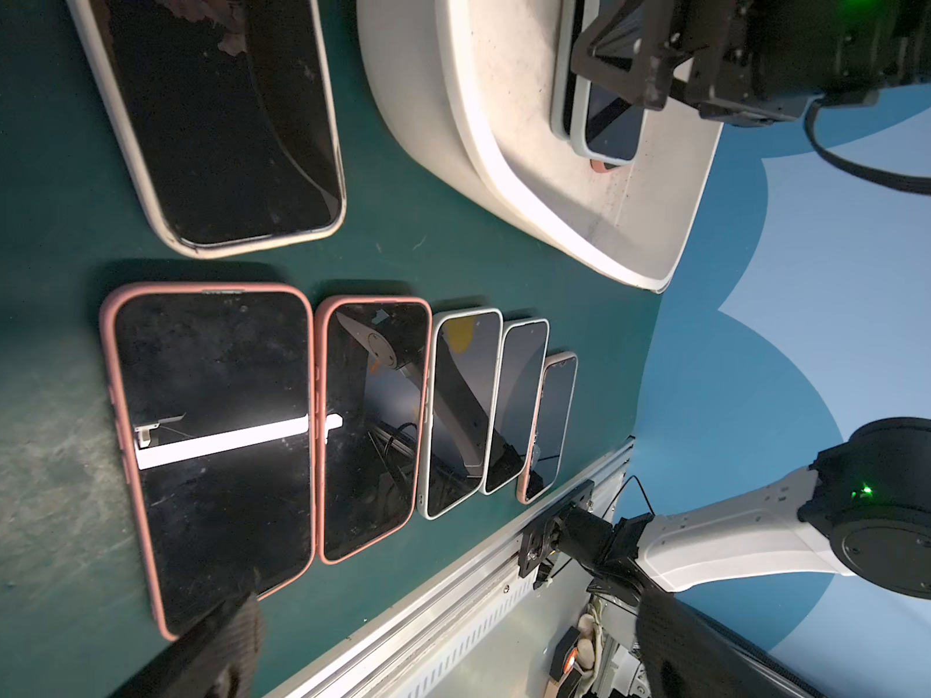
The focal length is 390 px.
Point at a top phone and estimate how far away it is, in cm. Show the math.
Location: (212, 81)
Endpoints: (115, 133), (331, 98)
Span in pixels = √((331 − 115)² + (133 − 98)²) = 219 px
Actual span ≈ 7.6 cm
Distance from the camera = focal length × actual span ÷ span in pixels = 390 × 7.6 ÷ 219 = 13.5 cm
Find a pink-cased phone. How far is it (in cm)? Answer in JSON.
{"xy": [162, 287], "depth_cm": 13.7}
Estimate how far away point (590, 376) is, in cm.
49.2
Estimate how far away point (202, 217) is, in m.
0.139
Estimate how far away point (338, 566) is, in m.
0.250
